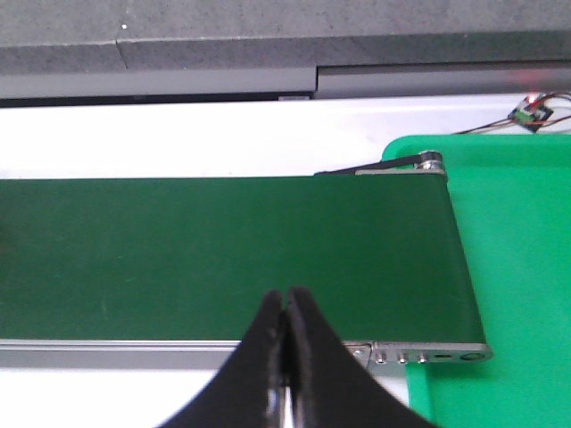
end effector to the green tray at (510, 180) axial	13.3 inches
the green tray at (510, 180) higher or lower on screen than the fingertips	higher
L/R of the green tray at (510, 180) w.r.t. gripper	right
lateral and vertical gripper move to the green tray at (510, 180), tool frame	right by 9.0 inches; down by 2.6 inches
